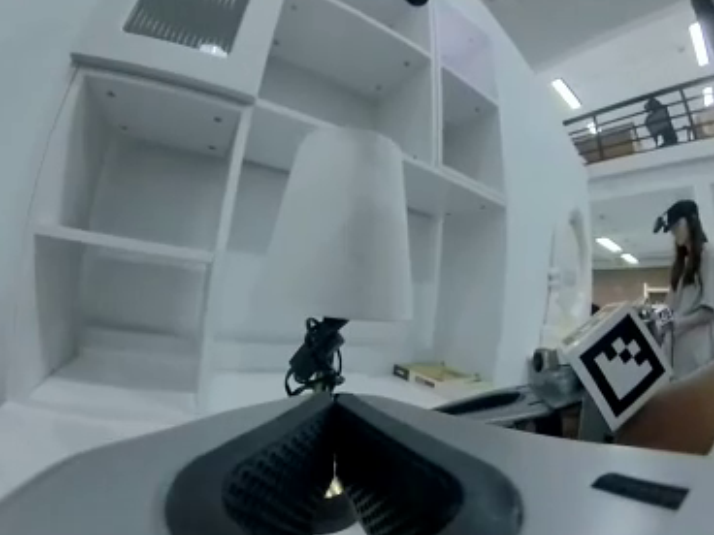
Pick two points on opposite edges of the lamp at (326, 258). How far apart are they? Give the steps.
Physical size ≈ 12.1 cm
Opposite edges: (269, 263), (408, 253)
Size in pixels = √((408 - 269)² + (263 - 253)²) = 139 px
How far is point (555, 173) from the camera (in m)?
1.423
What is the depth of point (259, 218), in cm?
67.0
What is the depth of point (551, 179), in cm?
137.9
